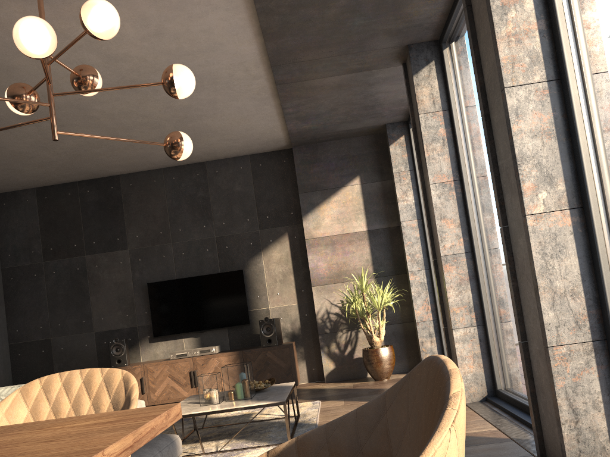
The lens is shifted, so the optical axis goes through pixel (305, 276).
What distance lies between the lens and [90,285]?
22.8ft

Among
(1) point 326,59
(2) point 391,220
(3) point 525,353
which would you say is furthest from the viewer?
(2) point 391,220

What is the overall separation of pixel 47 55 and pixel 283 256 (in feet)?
14.7

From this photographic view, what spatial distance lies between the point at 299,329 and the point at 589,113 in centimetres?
486

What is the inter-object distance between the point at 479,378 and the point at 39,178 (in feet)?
19.0

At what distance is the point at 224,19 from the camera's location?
376 cm

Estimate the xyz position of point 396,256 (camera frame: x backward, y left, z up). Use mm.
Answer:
(-6549, -1138, 248)

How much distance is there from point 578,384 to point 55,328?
6.45m

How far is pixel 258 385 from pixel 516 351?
1970mm

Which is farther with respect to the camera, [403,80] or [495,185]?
[403,80]

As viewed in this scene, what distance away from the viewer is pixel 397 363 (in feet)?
21.2

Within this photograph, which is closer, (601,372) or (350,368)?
(601,372)

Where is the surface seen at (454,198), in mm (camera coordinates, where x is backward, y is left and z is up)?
(-4315, -1224, 642)

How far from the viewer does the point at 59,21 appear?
138 inches

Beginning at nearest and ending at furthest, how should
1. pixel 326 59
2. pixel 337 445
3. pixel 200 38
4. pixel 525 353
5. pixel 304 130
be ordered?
pixel 337 445
pixel 525 353
pixel 200 38
pixel 326 59
pixel 304 130

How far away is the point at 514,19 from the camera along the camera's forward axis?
2.45m

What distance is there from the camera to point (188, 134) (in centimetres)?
590

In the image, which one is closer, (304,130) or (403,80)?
(403,80)

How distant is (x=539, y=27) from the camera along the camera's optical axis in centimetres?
244

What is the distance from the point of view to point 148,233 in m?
6.95

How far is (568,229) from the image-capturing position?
2.38 m

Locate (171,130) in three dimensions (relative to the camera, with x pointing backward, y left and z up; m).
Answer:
(-5.72, 1.45, 1.59)

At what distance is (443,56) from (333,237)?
2.74 metres
